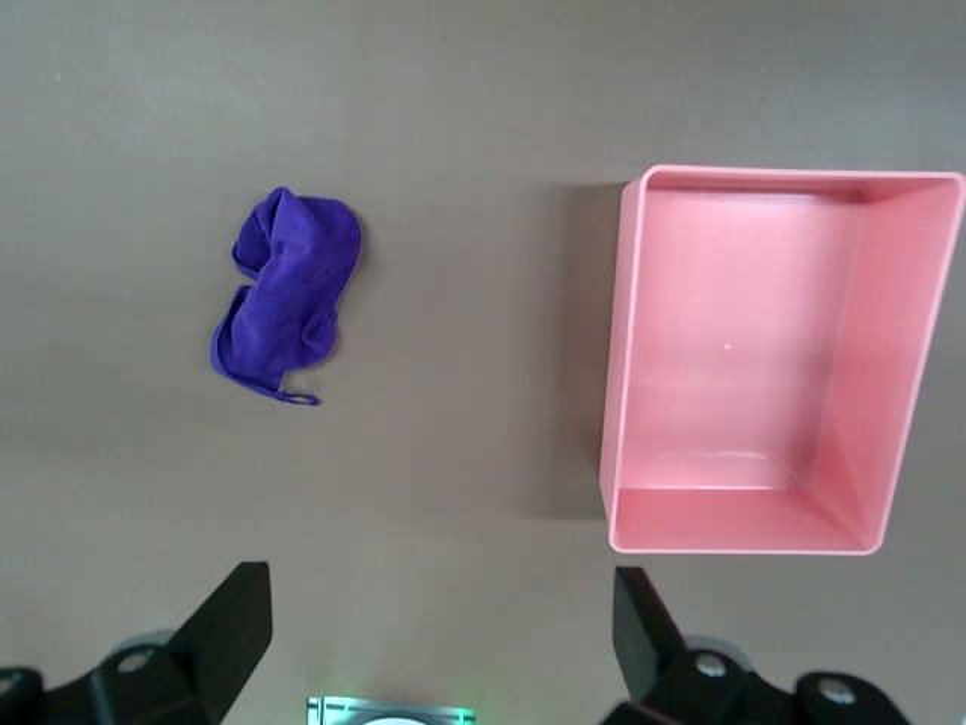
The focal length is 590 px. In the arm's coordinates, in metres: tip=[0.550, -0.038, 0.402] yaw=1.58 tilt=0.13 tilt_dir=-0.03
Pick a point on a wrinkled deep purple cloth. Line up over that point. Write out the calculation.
Wrinkled deep purple cloth: pixel (299, 242)
Going straight down, the gripper lands at: (472, 323)
Error right in the image ≈ -0.138 m
Error up in the image ≈ 0.079 m
Image right, in the arm's axes = (cos(yaw), sin(yaw)) = (cos(1.58), sin(1.58)) = (-0.009, 1.000)
Image up, in the arm's axes = (-sin(yaw), cos(yaw)) = (-1.000, -0.009)
Move = error right × image right + error up × image up = -0.138 × (-0.009, 1.000) + 0.079 × (-1.000, -0.009) = (-0.078, -0.139) m
Goal = tip + move = (0.550, -0.038) + (-0.078, -0.139) = (0.472, -0.177) m
Length of the move = √((-0.078)² + (-0.139)²) = 0.159 m
Lined up before moving (within 0.02 m)? 0.159 ≥ 0.02, so no
